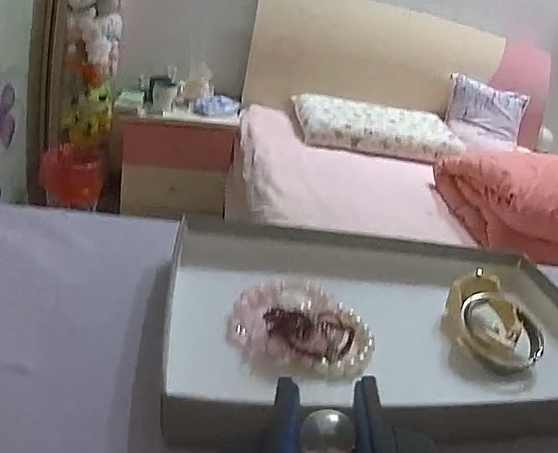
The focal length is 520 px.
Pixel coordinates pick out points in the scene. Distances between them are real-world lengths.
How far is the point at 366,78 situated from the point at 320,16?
13.31 inches

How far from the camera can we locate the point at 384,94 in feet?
7.218

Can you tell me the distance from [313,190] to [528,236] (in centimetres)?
60.7

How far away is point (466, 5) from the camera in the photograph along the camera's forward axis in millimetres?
2142

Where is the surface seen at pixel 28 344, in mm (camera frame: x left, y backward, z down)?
(158, -290, 70)

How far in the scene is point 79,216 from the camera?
453 millimetres

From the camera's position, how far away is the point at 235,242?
41.6cm

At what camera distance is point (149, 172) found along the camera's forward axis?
1.958 m

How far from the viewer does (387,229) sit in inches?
51.59

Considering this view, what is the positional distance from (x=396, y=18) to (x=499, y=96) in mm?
595

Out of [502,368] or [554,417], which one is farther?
[502,368]

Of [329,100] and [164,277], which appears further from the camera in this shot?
[329,100]

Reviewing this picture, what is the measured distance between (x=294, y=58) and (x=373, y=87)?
0.371 meters

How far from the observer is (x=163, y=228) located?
45.7 cm

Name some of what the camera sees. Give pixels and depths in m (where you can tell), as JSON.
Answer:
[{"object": "pink bed", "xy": [414, 174], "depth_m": 1.760}, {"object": "grey tray", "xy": [397, 424]}, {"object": "nightstand", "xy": [170, 149], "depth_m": 1.927}, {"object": "silver pearl earring", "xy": [327, 436], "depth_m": 0.109}]

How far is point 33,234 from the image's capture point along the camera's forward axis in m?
0.412

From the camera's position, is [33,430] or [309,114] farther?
[309,114]

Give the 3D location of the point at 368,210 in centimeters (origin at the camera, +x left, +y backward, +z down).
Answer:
(-24.6, -140.6, -4.6)
